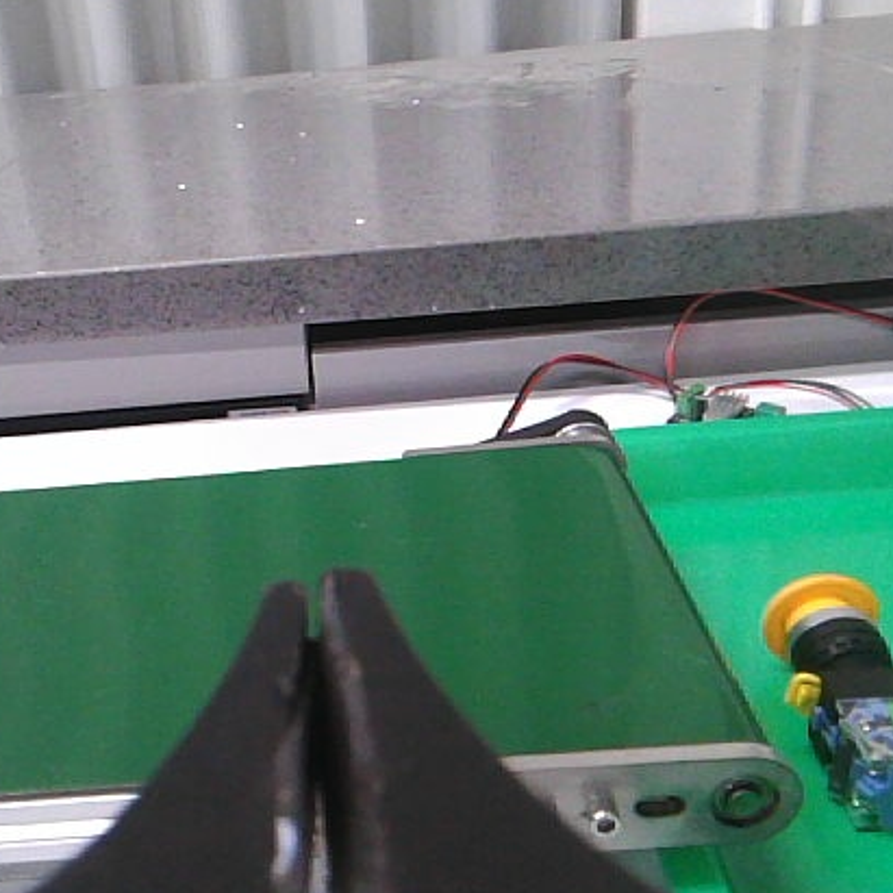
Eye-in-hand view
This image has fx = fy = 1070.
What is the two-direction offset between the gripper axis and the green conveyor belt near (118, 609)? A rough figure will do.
left: 2 in, then down: 4 in

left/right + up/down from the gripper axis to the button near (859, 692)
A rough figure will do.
right: 6 in, then down: 5 in

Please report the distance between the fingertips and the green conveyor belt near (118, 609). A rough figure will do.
roughly 9 in

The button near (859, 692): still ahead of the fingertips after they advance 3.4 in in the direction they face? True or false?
true

